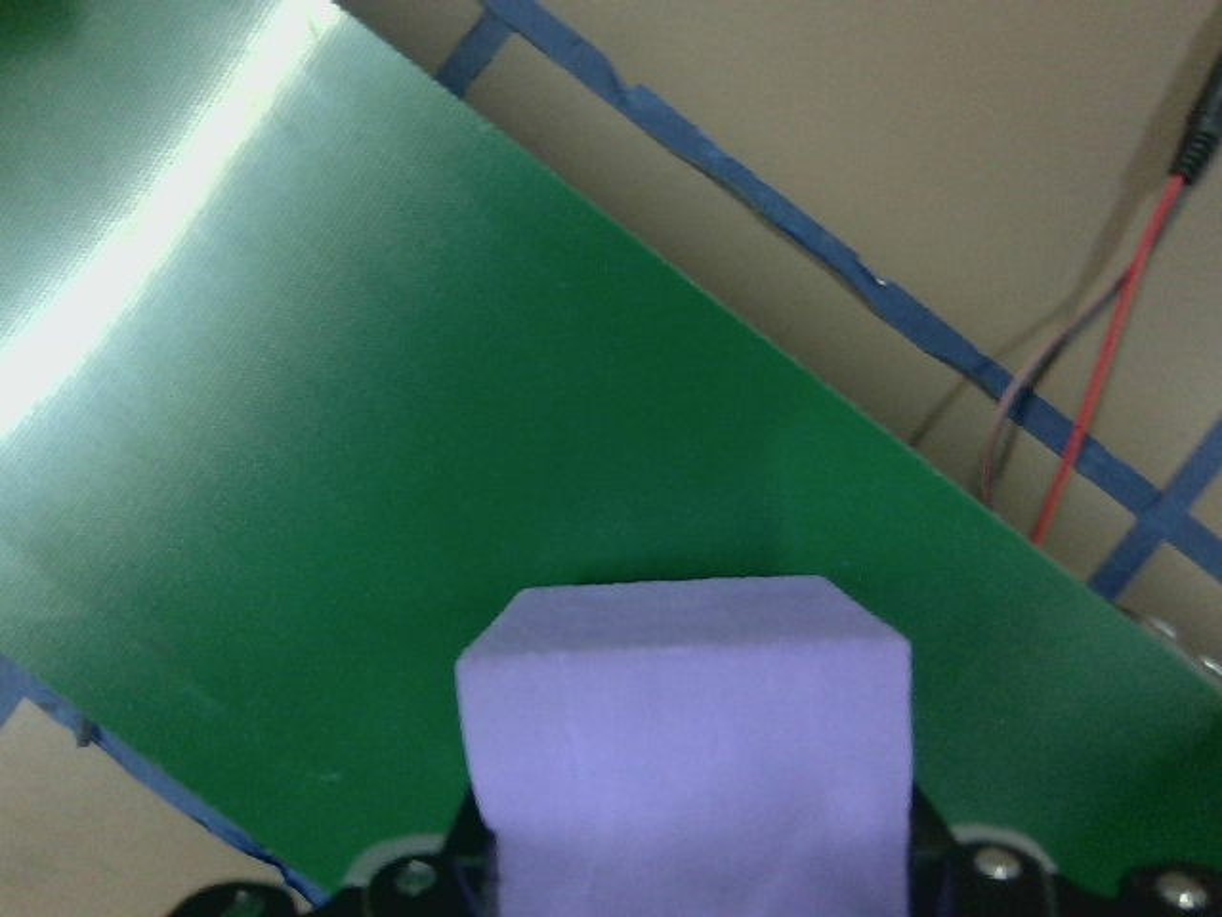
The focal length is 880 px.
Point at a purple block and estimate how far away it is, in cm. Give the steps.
Position in the image: (690, 746)
Opposite edges: (466, 746), (909, 746)
Apparent size = 909 − 466 = 443 px
Physical size ≈ 6.3 cm
Depth = focal length × physical size ÷ apparent size = 880 × 6.3 ÷ 443 = 12.5 cm
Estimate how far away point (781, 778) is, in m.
0.125
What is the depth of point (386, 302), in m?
0.183
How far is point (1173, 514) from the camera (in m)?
0.254
